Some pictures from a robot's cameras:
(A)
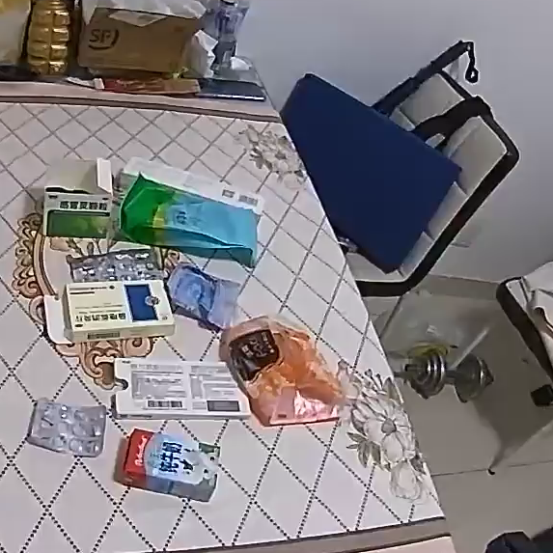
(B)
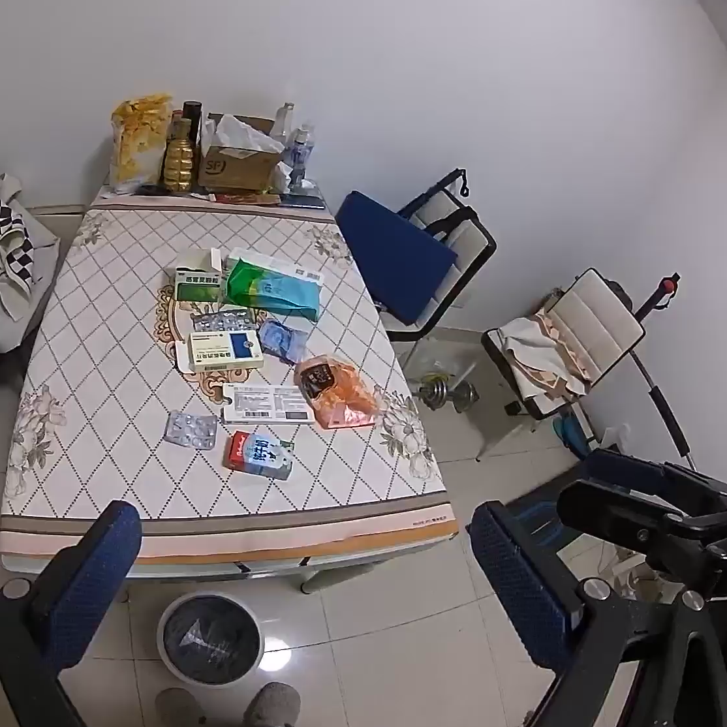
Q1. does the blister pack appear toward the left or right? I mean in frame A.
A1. left

